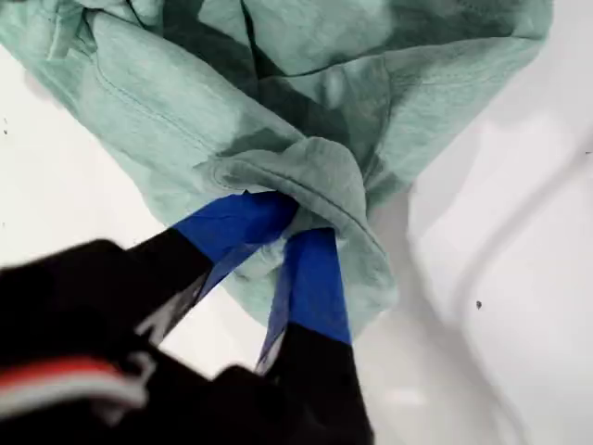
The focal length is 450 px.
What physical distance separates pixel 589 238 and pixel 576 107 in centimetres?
4.9

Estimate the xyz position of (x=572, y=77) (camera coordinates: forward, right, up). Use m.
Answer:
(0.163, 0.099, 0.052)

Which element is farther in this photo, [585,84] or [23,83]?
[23,83]

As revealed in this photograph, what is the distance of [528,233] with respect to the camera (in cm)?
18.1

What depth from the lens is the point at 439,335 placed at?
0.676 feet

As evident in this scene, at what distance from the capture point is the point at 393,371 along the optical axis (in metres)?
0.221

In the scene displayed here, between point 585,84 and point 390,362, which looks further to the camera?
point 390,362

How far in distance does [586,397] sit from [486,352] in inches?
1.58

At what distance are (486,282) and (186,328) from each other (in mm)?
174

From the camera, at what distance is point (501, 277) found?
18.8 centimetres

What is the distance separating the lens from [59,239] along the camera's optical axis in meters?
0.310

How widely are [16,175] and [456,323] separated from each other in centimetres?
29.3

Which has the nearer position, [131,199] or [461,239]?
[461,239]

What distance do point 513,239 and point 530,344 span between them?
45 mm

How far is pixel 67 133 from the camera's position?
284 mm

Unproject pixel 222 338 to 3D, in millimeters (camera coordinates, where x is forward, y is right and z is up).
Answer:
(266, -41, -68)

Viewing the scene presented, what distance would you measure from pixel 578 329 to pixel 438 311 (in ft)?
0.173

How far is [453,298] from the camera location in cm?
19.9

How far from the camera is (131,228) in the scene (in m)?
0.280

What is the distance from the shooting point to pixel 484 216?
185 mm

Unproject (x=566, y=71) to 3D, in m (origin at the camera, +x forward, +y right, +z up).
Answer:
(0.163, 0.097, 0.054)
